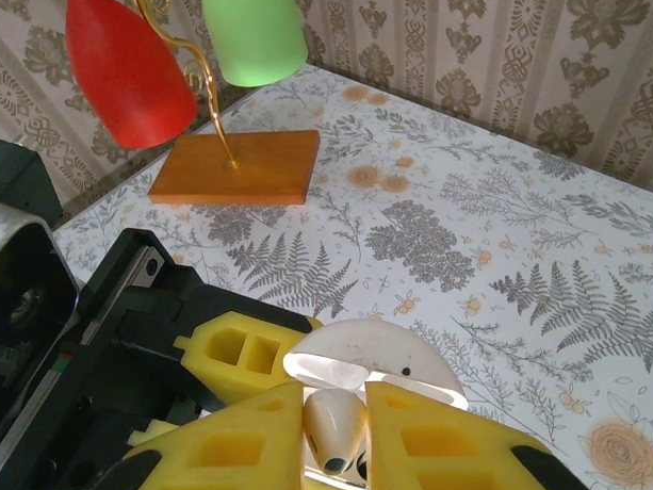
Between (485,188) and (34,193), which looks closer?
(34,193)

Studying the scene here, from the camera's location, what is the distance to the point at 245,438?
0.071 m

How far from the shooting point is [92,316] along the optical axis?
0.128m

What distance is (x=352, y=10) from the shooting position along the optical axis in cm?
59.2

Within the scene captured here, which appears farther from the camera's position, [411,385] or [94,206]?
[94,206]

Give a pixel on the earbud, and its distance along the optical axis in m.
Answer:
(335,428), 0.081 m

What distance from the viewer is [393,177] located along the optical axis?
0.515 metres

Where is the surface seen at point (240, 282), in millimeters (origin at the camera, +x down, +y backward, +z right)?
(41, -457, -95)

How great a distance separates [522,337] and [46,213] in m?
0.376

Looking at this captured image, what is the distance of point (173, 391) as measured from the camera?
0.476ft

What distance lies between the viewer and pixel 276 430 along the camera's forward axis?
70mm

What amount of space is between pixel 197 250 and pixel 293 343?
398mm

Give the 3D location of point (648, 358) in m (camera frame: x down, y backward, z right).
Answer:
(0.095, -0.341, 0.268)

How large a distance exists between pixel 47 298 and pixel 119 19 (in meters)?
0.295

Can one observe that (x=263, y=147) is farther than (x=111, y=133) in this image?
Yes

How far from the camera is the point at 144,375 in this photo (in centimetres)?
13.1

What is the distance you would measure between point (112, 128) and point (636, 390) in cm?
47.7

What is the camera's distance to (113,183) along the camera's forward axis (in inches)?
26.25
